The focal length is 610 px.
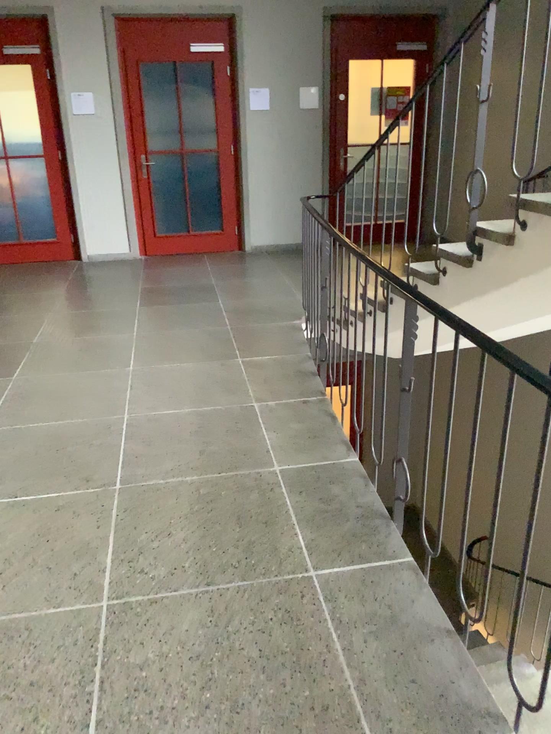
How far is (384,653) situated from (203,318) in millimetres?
3288

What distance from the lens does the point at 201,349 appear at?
407cm

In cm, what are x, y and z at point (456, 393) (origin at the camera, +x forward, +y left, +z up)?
(172, -51, -10)

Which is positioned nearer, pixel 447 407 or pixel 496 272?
pixel 447 407

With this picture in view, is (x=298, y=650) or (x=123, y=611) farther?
(x=123, y=611)

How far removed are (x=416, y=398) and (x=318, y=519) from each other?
65cm

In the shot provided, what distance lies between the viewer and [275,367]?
149 inches

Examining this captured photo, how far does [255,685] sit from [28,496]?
1.33 metres

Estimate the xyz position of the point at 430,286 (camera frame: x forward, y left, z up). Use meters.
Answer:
(3.33, -0.85, 0.40)

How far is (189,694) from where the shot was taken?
5.37 ft

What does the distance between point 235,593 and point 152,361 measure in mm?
2149

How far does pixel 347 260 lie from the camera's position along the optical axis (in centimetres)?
323

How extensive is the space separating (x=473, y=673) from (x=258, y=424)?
1.63 m

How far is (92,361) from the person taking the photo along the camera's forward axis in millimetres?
3910

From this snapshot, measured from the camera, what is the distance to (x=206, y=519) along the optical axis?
237 cm

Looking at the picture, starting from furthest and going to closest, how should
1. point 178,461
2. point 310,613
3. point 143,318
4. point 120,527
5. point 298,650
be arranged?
1. point 143,318
2. point 178,461
3. point 120,527
4. point 310,613
5. point 298,650

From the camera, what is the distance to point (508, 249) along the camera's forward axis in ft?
9.23

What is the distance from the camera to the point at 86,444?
291cm

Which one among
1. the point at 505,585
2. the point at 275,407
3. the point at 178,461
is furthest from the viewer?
the point at 275,407

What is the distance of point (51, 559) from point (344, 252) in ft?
6.64

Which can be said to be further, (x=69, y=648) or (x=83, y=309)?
(x=83, y=309)

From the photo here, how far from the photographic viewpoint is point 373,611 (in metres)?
1.91

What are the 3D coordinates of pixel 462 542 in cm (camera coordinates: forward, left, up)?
(177, -55, -53)
